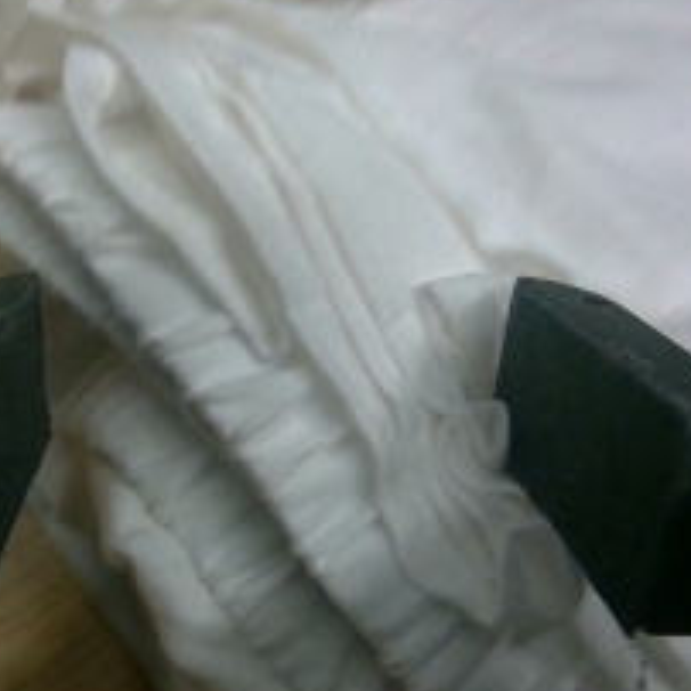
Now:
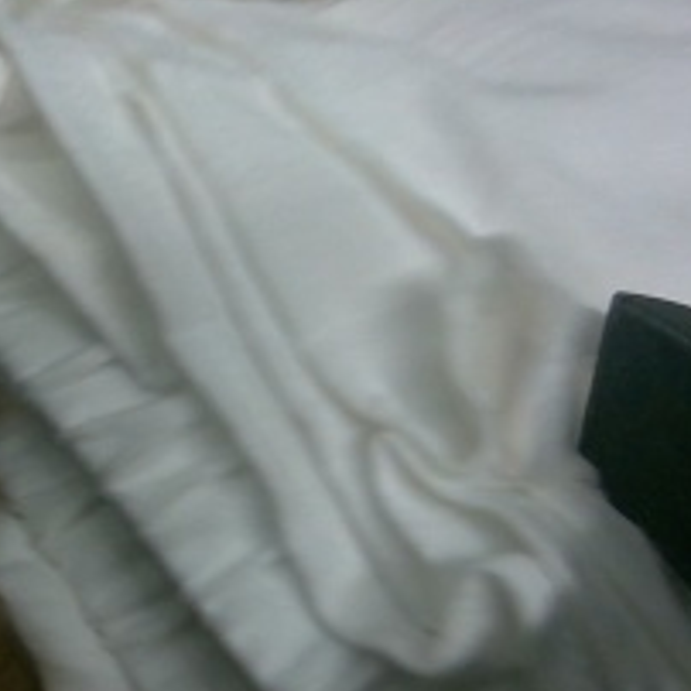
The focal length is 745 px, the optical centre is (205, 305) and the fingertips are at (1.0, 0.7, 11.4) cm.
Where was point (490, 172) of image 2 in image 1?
[531, 161]
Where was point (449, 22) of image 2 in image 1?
[480, 25]
